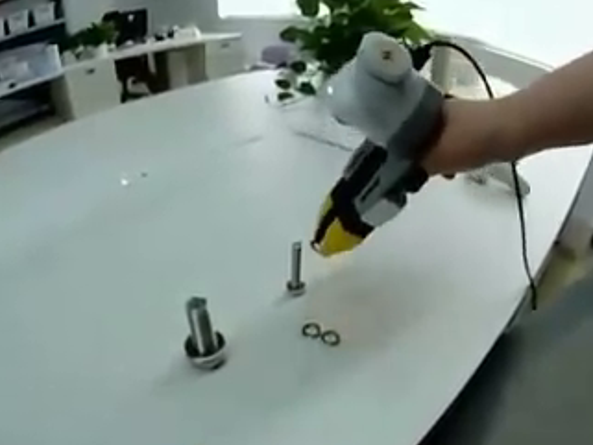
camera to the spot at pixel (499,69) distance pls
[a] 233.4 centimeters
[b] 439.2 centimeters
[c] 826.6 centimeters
a
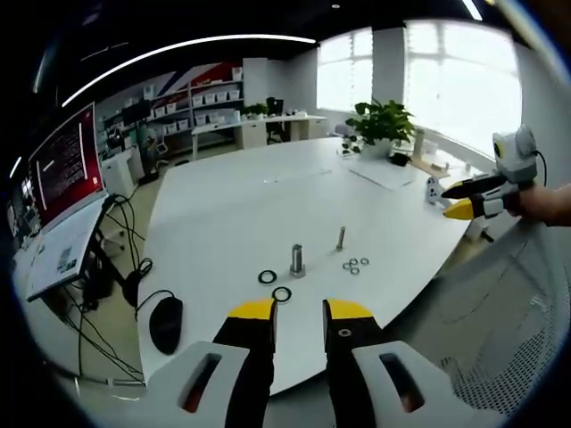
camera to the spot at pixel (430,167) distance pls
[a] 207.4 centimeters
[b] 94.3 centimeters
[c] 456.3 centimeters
b
